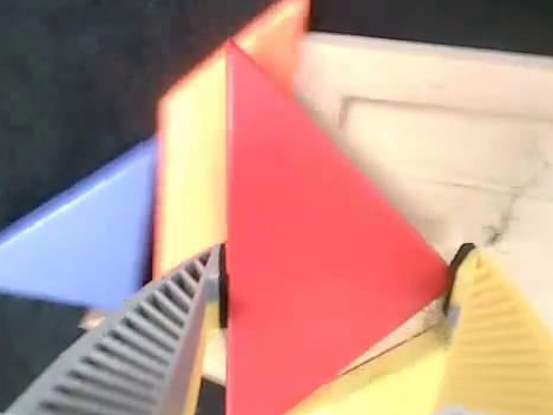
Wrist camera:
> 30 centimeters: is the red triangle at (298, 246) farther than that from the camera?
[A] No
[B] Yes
[A] No
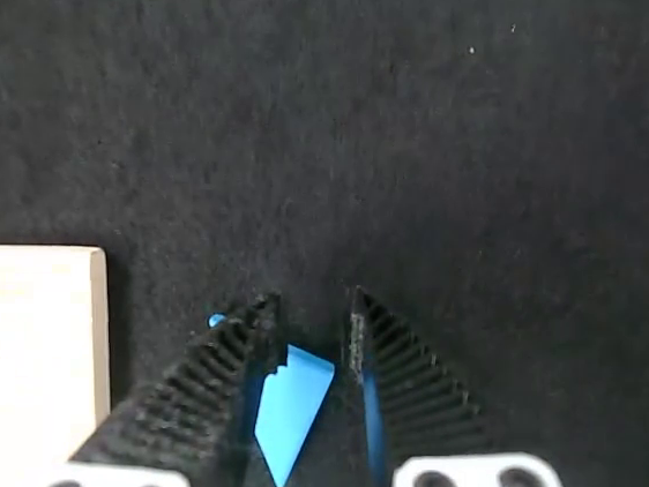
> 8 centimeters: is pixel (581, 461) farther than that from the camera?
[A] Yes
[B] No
[A] Yes
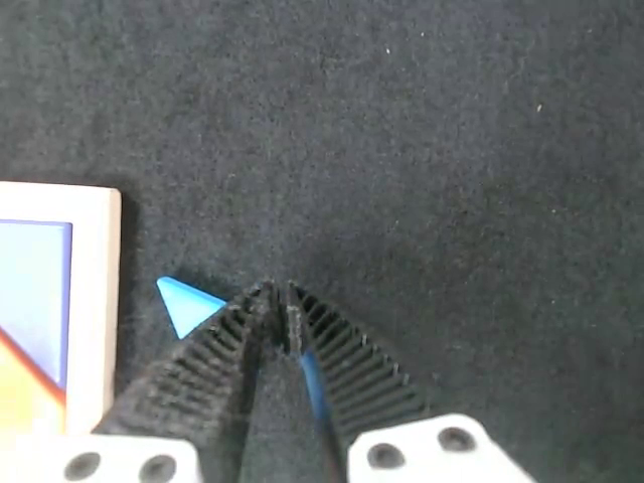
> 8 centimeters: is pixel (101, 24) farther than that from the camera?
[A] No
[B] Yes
[B] Yes
